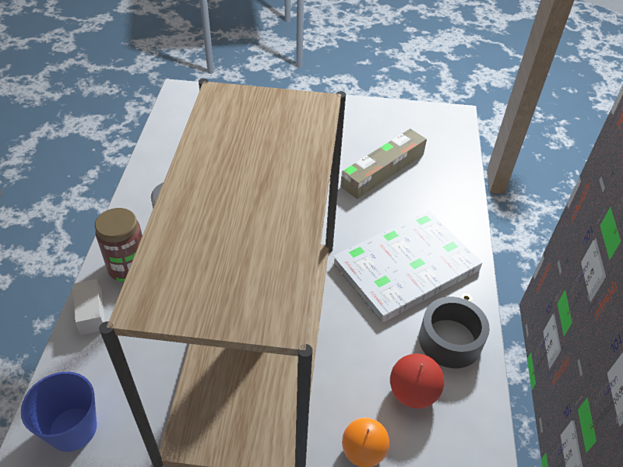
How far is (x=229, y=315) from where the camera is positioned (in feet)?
2.015

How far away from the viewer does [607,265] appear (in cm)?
132.1

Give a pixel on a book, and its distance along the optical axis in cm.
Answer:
(406, 265), 105.9 cm

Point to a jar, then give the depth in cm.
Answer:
(117, 240), 96.6 cm

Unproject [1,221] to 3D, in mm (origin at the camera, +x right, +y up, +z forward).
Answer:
(-1023, 40, 2085)

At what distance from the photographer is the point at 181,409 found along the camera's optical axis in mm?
883

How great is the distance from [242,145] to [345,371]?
379 mm

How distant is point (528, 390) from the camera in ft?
5.674

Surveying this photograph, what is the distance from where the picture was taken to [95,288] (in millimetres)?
989

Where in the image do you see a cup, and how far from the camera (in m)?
(61, 410), 0.880 m

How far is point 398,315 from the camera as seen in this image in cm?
101.5

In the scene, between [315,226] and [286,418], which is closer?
[315,226]

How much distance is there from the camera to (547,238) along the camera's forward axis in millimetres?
2107

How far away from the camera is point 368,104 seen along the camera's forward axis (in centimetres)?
138.7

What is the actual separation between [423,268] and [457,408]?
242mm

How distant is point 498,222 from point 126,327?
175.0cm

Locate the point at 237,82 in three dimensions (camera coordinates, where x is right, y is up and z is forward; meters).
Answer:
(-0.311, 0.629, 2.643)

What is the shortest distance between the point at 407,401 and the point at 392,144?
0.544m

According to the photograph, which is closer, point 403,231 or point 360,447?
point 360,447

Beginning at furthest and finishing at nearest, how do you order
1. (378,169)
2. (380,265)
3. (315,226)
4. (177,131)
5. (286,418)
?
(177,131) → (378,169) → (380,265) → (286,418) → (315,226)
